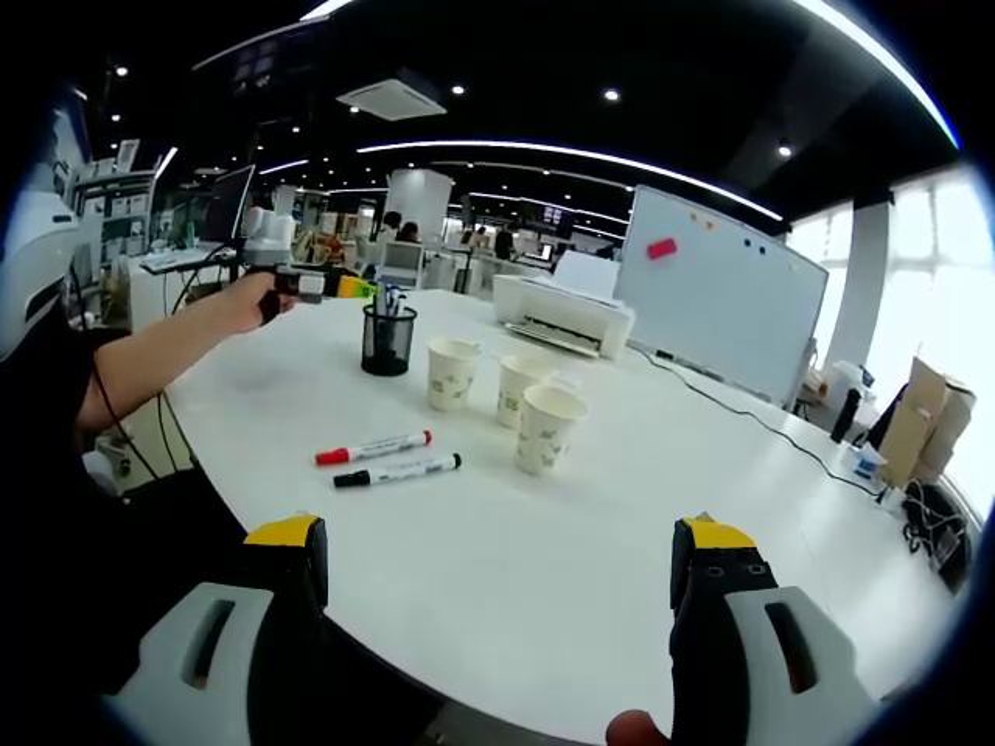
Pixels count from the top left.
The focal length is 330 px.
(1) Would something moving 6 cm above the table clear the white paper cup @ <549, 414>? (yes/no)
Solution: No.
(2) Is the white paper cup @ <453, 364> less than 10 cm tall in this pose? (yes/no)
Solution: Yes.
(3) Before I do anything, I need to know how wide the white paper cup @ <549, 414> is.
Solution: About 5.4 cm.
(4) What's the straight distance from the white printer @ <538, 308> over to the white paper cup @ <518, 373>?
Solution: About 58.6 cm.
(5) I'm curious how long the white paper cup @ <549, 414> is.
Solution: About 9.6 cm.
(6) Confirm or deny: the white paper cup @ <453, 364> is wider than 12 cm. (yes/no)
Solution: No.
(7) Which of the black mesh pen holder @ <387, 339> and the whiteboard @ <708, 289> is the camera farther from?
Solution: The whiteboard.
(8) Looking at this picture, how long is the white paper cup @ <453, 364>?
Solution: About 9.6 cm.
